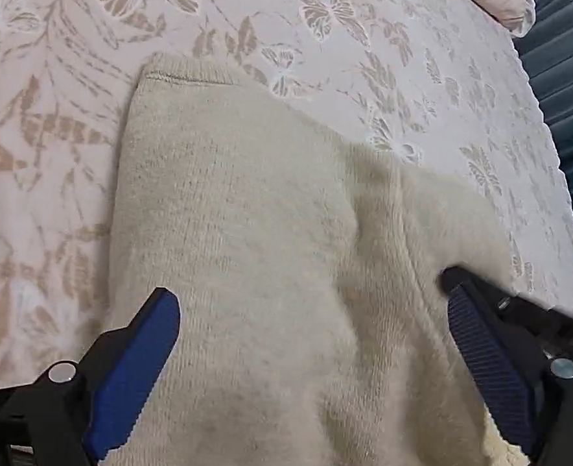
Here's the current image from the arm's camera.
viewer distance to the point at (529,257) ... 0.662m.
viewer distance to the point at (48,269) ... 0.195m.
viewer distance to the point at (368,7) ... 0.556m.
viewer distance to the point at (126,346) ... 0.087m.
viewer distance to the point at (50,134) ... 0.213m.
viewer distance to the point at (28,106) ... 0.206m.
